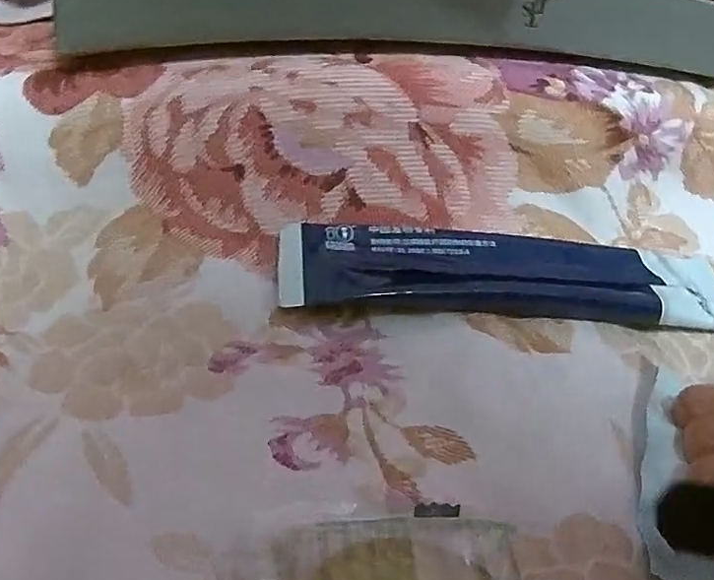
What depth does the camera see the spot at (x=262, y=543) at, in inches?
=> Maybe 6.6 in.
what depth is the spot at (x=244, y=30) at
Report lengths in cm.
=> Somewhere near 26.1 cm.
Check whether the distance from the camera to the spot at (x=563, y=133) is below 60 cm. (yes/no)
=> yes
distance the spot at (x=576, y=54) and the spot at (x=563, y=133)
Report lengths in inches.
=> Around 1.5 in, point to point.
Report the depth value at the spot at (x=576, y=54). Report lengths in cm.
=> I'd say 29.6 cm.
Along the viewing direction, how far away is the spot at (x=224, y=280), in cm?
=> About 24.6 cm from the camera.
